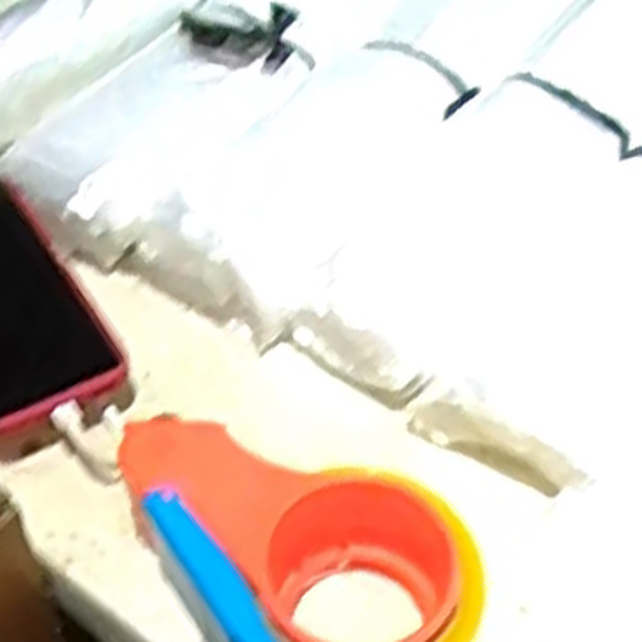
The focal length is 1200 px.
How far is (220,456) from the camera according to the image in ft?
1.638

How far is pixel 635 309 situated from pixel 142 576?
263 mm

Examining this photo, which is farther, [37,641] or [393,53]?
[393,53]

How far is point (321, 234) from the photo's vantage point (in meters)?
0.582

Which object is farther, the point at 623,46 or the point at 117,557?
the point at 623,46

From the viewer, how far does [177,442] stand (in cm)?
50.4

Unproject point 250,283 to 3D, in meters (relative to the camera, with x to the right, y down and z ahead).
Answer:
(-0.036, -0.019, 0.602)

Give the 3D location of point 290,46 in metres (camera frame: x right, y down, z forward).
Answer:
(-0.018, -0.167, 0.716)

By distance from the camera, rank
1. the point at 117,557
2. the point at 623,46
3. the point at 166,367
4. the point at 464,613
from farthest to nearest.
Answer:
1. the point at 623,46
2. the point at 166,367
3. the point at 117,557
4. the point at 464,613

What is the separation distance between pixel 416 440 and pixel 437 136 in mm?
178

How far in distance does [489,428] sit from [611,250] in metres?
0.122

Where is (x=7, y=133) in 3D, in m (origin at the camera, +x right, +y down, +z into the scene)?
(-0.185, -0.110, 0.691)

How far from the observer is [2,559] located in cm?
49.4

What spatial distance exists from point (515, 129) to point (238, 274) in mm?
185

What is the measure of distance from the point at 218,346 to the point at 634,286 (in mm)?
212

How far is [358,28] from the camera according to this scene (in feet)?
2.400

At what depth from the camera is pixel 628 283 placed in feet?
1.940

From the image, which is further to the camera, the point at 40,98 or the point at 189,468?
the point at 40,98

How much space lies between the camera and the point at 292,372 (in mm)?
618

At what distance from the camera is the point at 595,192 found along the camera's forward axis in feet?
2.068

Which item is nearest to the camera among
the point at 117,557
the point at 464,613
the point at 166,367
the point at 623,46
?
the point at 464,613

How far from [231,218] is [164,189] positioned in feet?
0.136

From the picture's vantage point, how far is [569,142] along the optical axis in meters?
0.662
